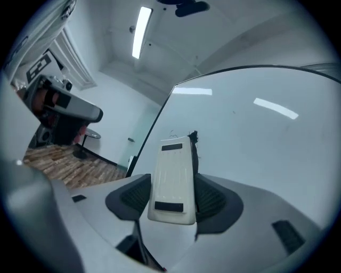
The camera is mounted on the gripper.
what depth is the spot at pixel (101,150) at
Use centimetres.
189.2 centimetres

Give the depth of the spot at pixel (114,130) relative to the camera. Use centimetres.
204.9 centimetres

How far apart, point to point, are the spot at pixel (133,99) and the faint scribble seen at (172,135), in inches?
100.9 inches

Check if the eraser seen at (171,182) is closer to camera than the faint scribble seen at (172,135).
yes

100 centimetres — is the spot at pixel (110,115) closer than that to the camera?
no

